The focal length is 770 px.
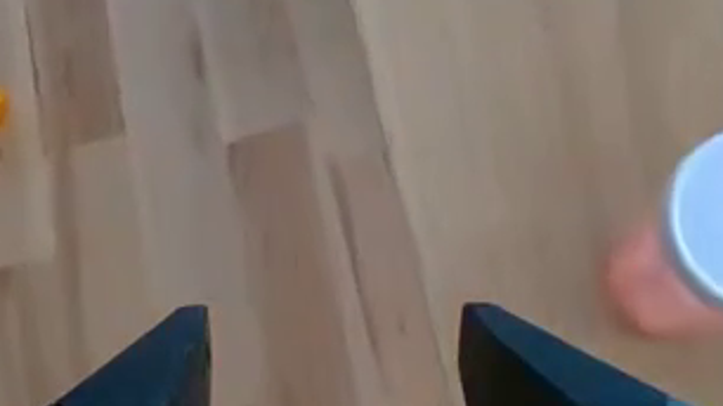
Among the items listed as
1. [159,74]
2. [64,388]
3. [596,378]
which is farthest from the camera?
[159,74]

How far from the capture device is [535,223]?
17.2 centimetres

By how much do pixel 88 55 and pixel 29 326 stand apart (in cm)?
13.3

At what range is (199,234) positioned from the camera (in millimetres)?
334

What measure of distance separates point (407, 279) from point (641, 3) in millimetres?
165

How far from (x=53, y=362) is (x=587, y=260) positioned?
249 millimetres

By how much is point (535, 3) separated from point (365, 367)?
17.7 cm

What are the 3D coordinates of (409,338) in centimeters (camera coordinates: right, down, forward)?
(1.9, 5.5, 31.5)

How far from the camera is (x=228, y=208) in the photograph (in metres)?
0.336

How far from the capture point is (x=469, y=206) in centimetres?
17.5

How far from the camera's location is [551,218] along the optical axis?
172 millimetres

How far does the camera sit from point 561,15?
18.3cm

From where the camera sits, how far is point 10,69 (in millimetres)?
366

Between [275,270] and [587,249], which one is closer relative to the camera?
[587,249]

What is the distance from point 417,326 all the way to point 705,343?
0.161 m

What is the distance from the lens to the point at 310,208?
332mm

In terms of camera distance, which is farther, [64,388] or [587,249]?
[64,388]

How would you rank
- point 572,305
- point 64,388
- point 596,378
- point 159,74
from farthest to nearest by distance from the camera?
point 159,74, point 64,388, point 572,305, point 596,378

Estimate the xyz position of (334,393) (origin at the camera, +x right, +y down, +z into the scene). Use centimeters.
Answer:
(-1.2, 7.7, 31.2)

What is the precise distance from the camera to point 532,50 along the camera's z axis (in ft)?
0.596

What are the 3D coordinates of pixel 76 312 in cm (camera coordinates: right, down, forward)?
(-12.8, 4.9, 33.2)

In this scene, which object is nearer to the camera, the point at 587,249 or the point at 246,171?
the point at 587,249

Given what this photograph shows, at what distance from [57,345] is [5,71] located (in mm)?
142
